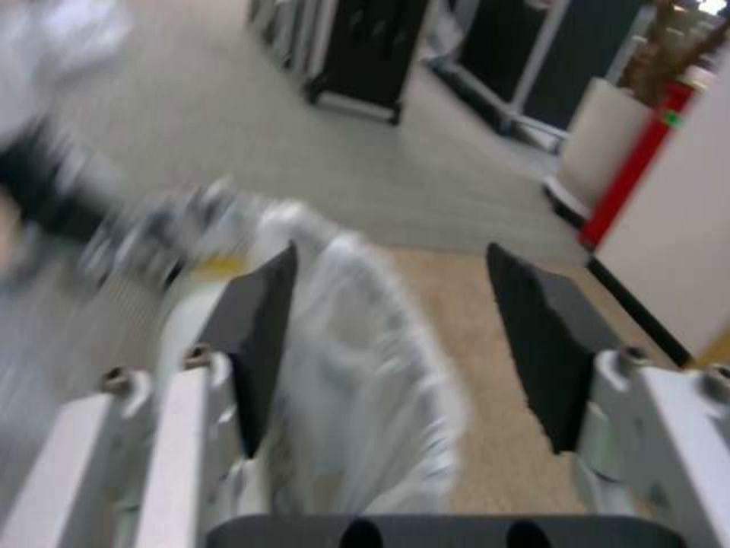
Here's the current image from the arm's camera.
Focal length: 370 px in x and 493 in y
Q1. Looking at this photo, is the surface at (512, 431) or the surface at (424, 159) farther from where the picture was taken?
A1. The surface at (424, 159)

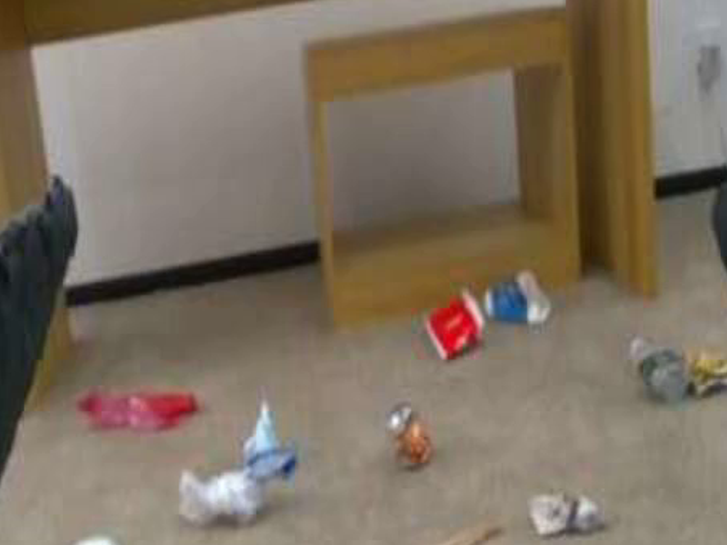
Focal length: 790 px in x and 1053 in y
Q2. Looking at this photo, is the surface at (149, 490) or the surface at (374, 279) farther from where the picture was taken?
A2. The surface at (374, 279)

